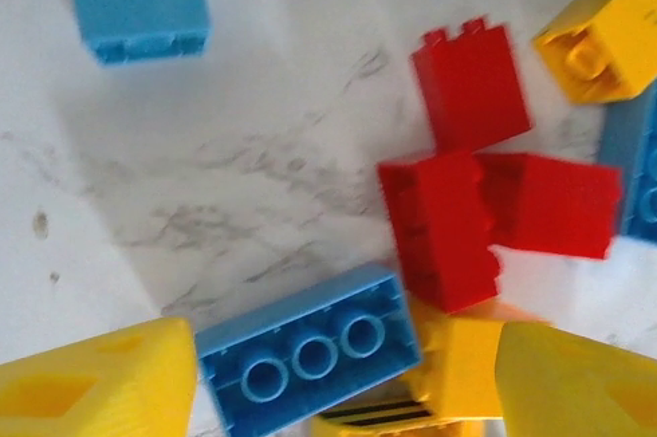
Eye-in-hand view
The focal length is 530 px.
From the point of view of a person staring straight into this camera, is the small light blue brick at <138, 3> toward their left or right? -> right
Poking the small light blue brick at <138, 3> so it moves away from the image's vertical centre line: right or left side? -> right
